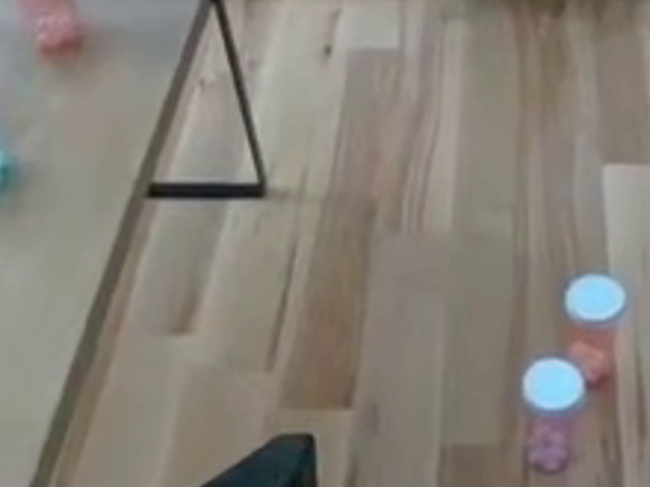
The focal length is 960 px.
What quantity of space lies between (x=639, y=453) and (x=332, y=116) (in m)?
0.30

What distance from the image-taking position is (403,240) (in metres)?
0.55

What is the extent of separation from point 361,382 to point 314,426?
3.4 cm

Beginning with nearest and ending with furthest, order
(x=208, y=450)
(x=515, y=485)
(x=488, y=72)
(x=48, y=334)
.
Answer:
(x=48, y=334) < (x=515, y=485) < (x=208, y=450) < (x=488, y=72)

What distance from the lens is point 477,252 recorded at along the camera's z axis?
53.6 cm

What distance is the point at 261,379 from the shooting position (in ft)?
1.64

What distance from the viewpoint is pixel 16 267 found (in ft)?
1.21

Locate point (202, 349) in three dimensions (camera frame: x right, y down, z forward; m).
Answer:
(-0.064, 0.058, 0.519)

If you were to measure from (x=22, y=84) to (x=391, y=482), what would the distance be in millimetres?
246

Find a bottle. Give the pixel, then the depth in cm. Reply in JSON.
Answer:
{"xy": [48, 4], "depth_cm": 45.9}

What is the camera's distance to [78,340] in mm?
340

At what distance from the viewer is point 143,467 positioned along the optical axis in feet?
1.56

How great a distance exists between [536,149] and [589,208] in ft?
0.20

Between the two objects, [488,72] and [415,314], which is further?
[488,72]

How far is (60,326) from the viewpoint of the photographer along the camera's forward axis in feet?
1.13

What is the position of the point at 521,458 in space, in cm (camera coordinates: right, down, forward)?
(9.4, 10.3, 44.5)

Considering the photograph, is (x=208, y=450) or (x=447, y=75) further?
(x=447, y=75)

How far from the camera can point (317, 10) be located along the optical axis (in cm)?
71.1
